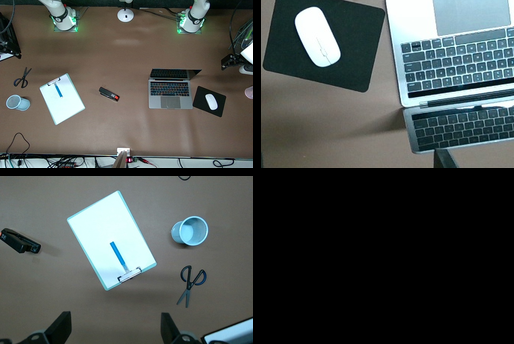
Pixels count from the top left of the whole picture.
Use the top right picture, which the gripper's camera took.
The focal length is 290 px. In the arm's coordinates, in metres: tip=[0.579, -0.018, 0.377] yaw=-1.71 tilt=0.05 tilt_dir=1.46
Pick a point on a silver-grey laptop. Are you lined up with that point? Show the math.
Silver-grey laptop: pixel (471, 36)
Spot straight below the gripper: (373, 62)
Gap right in the picture ≈ 0.179 m
Gap up in the picture ≈ 0.046 m
Picture right, in the arm's axes = (cos(yaw), sin(yaw)) = (cos(-1.71), sin(-1.71)) = (-0.139, -0.990)
Picture up, in the arm's axes = (-sin(yaw), cos(yaw)) = (0.990, -0.139)
Move = gap right × picture right + gap up × picture up = 0.179 × (-0.139, -0.990) + 0.046 × (0.990, -0.139) = (0.021, -0.184) m
New position = tip + move = (0.579, -0.018) + (0.021, -0.184) = (0.600, -0.202) m
Length of the move = √(0.021² + (-0.184)²) = 0.185 m
Lined up (within 0.02 m)? 0.185 ≥ 0.02, so no
